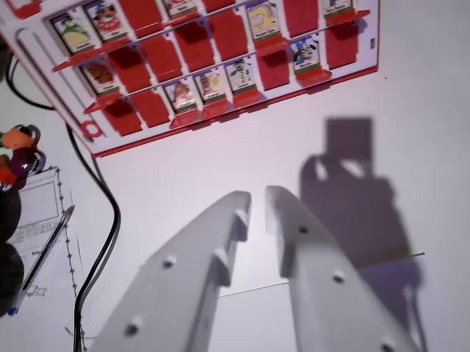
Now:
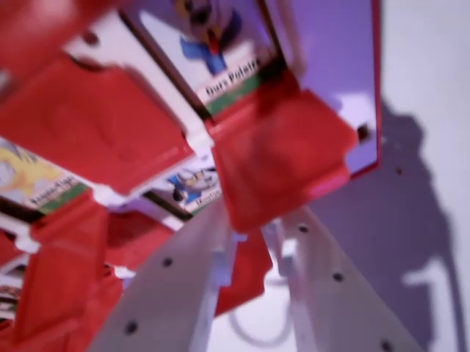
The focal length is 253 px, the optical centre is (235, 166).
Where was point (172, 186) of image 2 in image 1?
[297, 51]
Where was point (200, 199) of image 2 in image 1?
[302, 64]
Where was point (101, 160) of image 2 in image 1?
[293, 19]
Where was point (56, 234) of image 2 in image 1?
[262, 46]
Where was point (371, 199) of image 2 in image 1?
[371, 88]
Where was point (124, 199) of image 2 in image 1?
[289, 39]
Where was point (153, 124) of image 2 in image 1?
[312, 11]
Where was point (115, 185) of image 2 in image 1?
[290, 32]
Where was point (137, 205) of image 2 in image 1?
[286, 49]
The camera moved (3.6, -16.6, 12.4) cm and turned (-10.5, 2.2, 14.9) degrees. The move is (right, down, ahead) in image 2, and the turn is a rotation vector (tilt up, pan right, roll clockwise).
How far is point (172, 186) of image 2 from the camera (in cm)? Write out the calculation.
In image 1: (297, 51)
Lens distortion: small
Without the rotation = (297, 51) rotated by (10.5, -2.2, -14.9) degrees = (252, -22)
Disparity in y = -22 − 186 = -208 px
Pixels from centre = -22 − 166 = -188 px
Depth = (focal length × move down − pixels from centre × move ahead) / disparity = (253 × (-16.6) − (-188) × 12.4) / (-208) = (-4199.8 − (-2331.2)) / (-208) = -1868.6 / (-208) = 9.0 cm
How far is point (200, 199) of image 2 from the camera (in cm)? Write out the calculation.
In image 1: (302, 64)
Lens distortion: small
Without the rotation = (302, 64) rotated by (10.5, -2.2, -14.9) degrees = (261, -8)
Disparity in y = -8 − 199 = -207 px
Pixels from centre = -8 − 166 = -174 px
Depth = (focal length × move down − pixels from centre × move ahead) / disparity = (253 × (-16.6) − (-174) × 12.4) / (-207) = (-4199.8 − (-2157.6)) / (-207) = -2042.2 / (-207) = 9.9 cm
